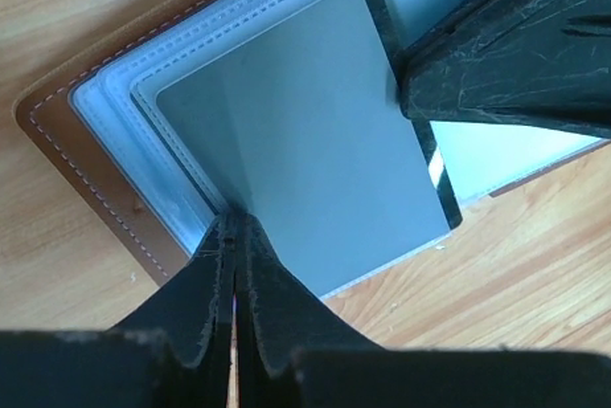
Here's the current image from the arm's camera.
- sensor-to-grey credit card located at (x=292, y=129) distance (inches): 5.5
